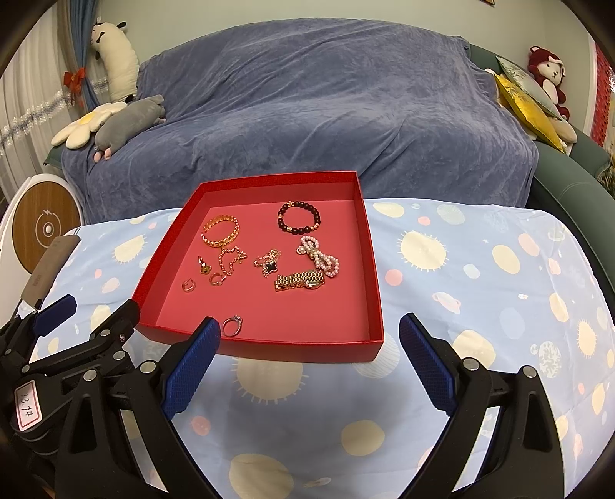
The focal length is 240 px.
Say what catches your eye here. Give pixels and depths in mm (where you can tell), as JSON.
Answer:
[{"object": "gold watch", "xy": [300, 282], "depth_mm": 244}, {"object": "clover necklace", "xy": [269, 265]}, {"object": "dark bead bracelet", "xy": [299, 217]}, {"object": "pearl bracelet", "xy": [321, 257]}, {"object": "gold chain", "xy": [230, 259]}, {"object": "red tray", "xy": [370, 270]}]

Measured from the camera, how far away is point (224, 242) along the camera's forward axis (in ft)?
0.98

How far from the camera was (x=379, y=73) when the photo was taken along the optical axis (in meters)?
0.84

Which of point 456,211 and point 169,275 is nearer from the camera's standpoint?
point 169,275

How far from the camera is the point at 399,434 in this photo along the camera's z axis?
138 mm

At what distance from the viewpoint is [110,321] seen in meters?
0.10

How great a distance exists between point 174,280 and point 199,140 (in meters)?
0.64

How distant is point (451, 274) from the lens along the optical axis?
0.24 meters

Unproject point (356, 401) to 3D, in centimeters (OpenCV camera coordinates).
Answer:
(4.0, 12.7, 16.5)

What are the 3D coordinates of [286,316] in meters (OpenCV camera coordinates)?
(-0.021, 0.066, 0.226)

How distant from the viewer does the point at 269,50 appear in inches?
31.99

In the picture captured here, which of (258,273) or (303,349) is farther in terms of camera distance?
(258,273)

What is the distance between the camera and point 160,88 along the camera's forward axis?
3.177ft

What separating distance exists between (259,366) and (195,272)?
14.8cm

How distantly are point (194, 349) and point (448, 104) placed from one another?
1.16 meters

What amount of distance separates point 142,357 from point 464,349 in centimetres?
32.7

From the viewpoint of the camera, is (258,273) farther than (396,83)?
No

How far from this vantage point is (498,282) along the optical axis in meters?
0.22
